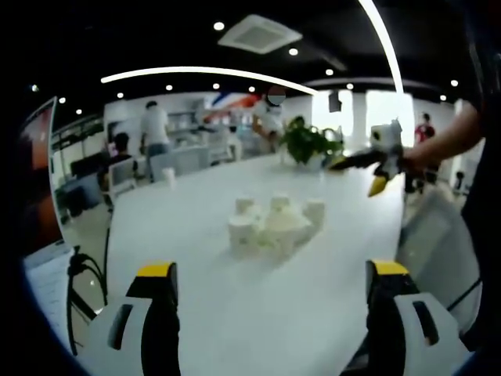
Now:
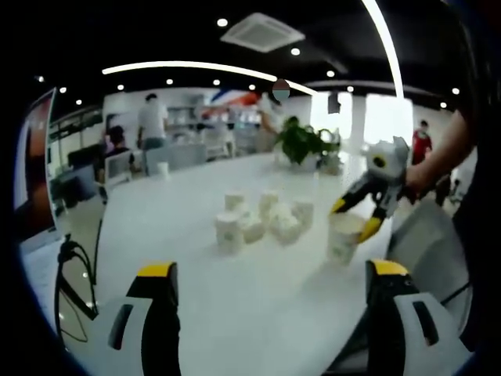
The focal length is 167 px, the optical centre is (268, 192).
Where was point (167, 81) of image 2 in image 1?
[167, 87]
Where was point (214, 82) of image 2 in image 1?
[213, 86]
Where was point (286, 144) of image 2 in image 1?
[291, 145]
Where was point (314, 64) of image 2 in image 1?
[312, 63]
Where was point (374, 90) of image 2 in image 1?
[374, 86]
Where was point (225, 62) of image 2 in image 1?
[224, 65]
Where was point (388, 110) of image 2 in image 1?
[389, 105]
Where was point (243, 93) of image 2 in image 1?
[243, 96]
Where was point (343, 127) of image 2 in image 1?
[345, 125]
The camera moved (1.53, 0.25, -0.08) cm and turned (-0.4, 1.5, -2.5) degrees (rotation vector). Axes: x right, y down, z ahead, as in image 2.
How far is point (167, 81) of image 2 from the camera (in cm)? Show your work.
Same point in image 1: (167, 87)
Lens distortion: too large to triangulate
Depth by eye ≈ 339.5 cm
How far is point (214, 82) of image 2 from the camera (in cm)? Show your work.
Same point in image 1: (213, 86)
Lens distortion: too large to triangulate
Depth by eye ≈ 432.1 cm
